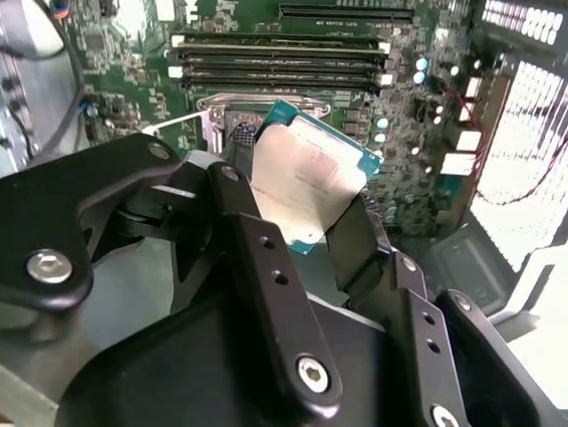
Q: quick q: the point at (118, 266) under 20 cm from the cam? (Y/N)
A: N.
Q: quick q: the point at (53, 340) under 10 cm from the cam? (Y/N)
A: Y.
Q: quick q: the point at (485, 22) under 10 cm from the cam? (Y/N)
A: N.
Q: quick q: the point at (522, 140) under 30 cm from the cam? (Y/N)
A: Y.
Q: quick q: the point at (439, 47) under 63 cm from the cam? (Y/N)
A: Y.
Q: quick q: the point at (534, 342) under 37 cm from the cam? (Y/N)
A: Y.
